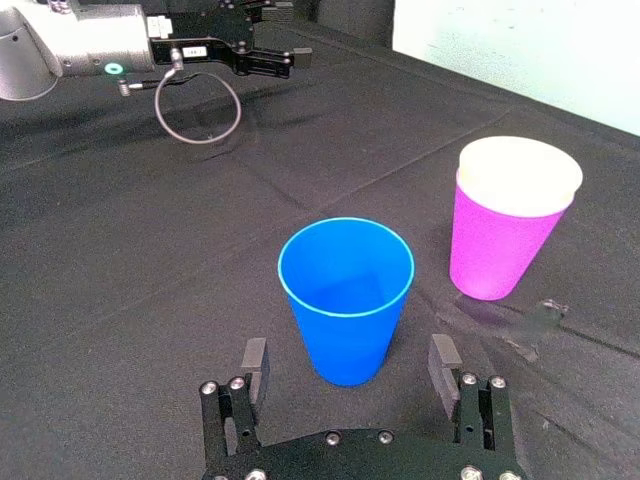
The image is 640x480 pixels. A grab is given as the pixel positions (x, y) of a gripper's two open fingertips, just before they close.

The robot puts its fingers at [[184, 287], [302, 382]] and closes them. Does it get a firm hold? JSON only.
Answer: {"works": false, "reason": "slips"}

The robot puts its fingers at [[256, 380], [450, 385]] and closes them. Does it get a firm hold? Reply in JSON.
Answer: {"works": false, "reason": "slips"}

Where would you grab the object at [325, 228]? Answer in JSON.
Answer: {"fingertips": [[264, 300], [428, 301]]}

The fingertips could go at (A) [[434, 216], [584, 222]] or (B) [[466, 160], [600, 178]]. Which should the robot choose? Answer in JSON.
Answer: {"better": "A", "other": "slips"}

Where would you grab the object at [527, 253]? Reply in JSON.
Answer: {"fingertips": [[434, 190], [581, 229]]}

